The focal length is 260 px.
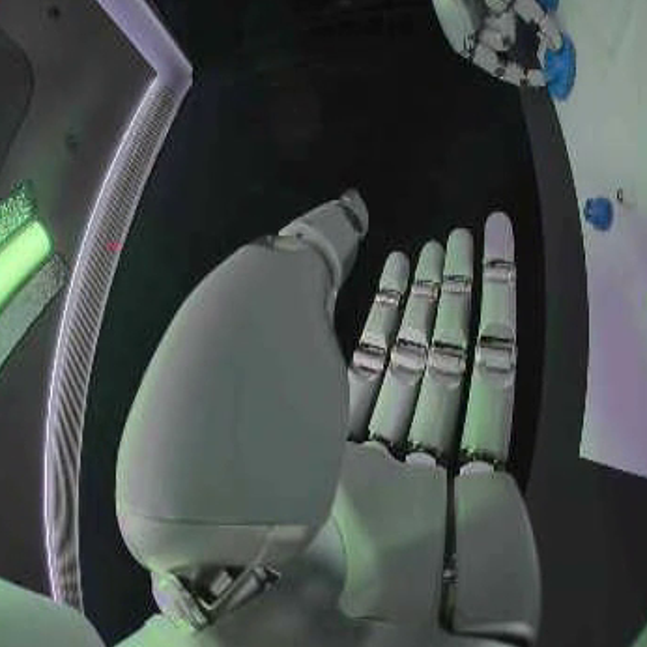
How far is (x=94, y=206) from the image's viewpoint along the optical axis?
2.841ft

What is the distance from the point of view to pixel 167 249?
0.85 metres

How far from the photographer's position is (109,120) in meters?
0.81

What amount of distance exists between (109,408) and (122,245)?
641mm

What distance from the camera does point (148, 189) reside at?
98.5 cm

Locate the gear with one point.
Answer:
(560, 70)

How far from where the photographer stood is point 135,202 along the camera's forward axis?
3.305ft

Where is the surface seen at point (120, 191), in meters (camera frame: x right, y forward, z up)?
(-1.015, 0.940, 0.505)

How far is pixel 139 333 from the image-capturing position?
0.84m

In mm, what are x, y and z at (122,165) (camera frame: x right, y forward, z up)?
(-1011, 917, 613)

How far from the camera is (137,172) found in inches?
38.69

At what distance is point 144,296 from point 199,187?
0.41m

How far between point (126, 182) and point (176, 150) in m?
0.32

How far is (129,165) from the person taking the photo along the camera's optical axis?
0.95m

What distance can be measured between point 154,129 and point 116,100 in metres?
0.26
